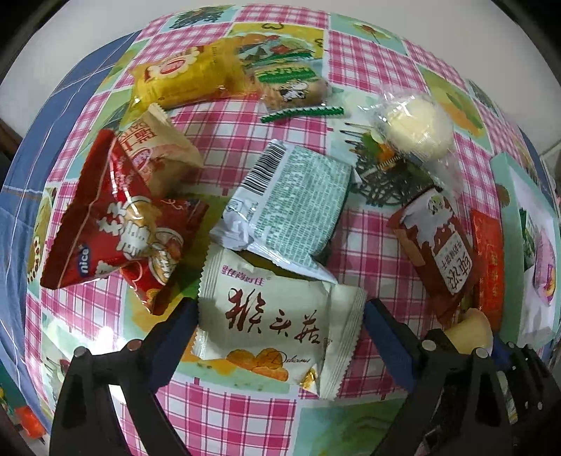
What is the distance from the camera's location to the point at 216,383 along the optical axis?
0.104 metres

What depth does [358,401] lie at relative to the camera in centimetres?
10.5

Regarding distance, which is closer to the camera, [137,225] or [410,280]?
[137,225]

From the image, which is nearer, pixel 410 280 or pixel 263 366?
pixel 263 366

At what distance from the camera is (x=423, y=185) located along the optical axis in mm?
141

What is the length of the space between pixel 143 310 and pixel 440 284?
0.614 ft

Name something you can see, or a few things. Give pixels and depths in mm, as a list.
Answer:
- round white bun [414, 126]: 108 mm
- white packet [276, 319]: 100 mm
- pale green packet [298, 207]: 101 mm
- yellow packet [185, 75]: 112 mm

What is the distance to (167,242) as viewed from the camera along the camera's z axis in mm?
92

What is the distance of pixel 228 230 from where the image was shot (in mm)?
105

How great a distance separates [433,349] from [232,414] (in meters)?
0.117

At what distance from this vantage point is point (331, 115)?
0.149m

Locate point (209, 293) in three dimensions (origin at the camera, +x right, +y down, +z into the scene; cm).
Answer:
(-3.6, 2.7, 10.5)

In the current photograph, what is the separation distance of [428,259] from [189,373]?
0.527ft

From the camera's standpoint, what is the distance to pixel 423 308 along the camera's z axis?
0.399ft

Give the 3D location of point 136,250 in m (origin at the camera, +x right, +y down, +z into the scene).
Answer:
(-0.056, 0.004, 0.072)

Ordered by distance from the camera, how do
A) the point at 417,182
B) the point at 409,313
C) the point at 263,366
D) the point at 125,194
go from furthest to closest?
the point at 417,182, the point at 409,313, the point at 263,366, the point at 125,194

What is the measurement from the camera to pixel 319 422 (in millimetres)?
100

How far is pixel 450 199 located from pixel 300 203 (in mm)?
145
